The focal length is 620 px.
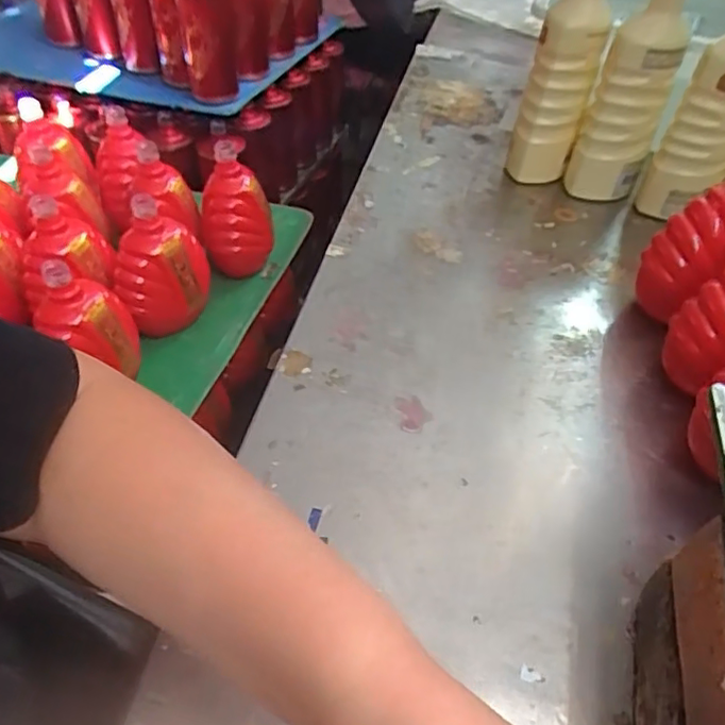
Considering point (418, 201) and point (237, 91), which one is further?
point (237, 91)

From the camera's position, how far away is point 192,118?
1.10 metres

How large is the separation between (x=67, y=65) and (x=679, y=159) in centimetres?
101.3

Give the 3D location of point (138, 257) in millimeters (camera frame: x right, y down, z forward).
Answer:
(-254, -115, 732)

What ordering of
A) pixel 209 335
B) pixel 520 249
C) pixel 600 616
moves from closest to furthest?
pixel 600 616
pixel 520 249
pixel 209 335

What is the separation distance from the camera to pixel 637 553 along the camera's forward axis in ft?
1.41

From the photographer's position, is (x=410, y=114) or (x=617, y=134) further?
(x=410, y=114)

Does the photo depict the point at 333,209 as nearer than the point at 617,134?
No

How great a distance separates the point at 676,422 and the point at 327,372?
12.00 inches

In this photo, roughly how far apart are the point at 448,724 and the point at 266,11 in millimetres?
1080

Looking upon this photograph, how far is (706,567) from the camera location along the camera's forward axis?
0.32 metres

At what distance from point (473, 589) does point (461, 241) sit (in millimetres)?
432

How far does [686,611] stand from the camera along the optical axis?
322 mm

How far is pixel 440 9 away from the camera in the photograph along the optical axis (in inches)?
47.32

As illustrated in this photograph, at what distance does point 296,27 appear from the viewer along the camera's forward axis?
3.718 ft

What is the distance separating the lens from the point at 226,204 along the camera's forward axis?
833 millimetres

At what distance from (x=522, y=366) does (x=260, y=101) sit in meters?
0.80

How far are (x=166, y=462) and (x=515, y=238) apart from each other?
1.836ft

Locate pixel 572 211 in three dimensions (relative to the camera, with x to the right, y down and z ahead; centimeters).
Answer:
(25.6, -17.9, 78.4)

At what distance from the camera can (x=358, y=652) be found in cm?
19.4

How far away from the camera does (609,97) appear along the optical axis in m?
0.71

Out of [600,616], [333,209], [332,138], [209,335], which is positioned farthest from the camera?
[333,209]

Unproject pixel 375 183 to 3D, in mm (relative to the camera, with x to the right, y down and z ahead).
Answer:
(17, -209, 778)
